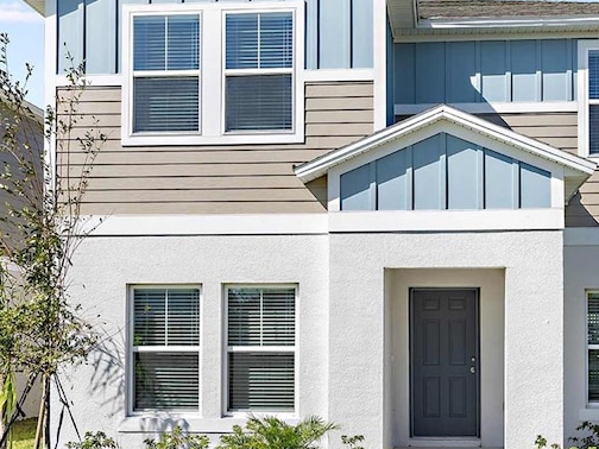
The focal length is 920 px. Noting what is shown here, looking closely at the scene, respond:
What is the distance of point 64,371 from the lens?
12.3m

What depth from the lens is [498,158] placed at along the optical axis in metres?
11.0

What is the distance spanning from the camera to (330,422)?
36.8 ft

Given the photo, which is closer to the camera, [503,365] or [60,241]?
[60,241]

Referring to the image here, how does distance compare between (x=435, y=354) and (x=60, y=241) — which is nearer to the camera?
(x=60, y=241)

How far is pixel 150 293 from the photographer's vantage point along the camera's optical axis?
40.3ft

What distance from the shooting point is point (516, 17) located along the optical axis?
12.7 m

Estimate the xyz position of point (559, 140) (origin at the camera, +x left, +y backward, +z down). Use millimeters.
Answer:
(-3633, -12671, -1176)

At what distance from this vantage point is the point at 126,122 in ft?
40.7

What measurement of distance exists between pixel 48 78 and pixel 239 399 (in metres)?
5.01

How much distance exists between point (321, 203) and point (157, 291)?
2432 mm

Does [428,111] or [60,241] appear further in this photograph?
[428,111]

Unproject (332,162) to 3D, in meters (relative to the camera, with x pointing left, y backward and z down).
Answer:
(-0.40, -11.14, -0.75)

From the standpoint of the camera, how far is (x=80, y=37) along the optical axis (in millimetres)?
12701

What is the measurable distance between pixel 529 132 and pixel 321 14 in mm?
3331

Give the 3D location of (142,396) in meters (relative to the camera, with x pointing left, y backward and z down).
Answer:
(2.02, -12.19, 2.23)

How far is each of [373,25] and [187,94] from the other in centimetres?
261

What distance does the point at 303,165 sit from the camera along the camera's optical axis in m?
11.3

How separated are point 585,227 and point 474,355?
2333 mm

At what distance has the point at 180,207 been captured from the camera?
12.3m

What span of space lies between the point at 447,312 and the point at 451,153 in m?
2.63
